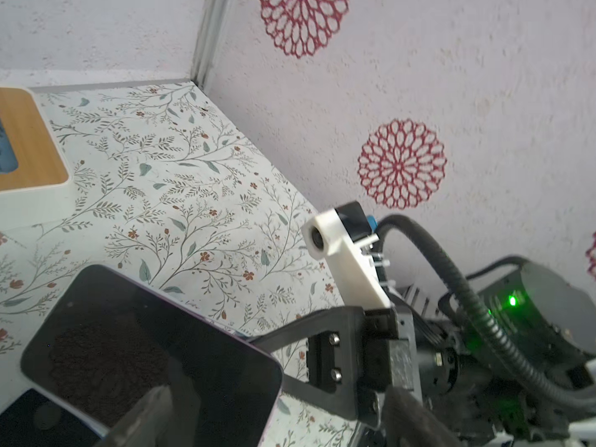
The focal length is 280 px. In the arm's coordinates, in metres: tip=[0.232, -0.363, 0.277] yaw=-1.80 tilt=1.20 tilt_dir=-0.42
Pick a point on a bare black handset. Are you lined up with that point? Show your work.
Bare black handset: pixel (119, 341)
Where the gripper would land, going straight down: (206, 439)
Error right in the picture ≈ -0.057 m
Error up in the picture ≈ 0.044 m
Picture right, in the arm's axes = (cos(yaw), sin(yaw)) = (cos(-1.80), sin(-1.80)) = (-0.227, -0.974)
Picture up, in the arm's axes = (-sin(yaw), cos(yaw)) = (0.974, -0.227)
Move = error right × picture right + error up × picture up = -0.057 × (-0.227, -0.974) + 0.044 × (0.974, -0.227) = (0.056, 0.046) m
Target = tip + move = (0.232, -0.363) + (0.056, 0.046) = (0.288, -0.317) m
Distance to move = √(0.056² + 0.046²) = 0.072 m
Lined up (within 0.02 m)? 0.072 ≥ 0.02, so no
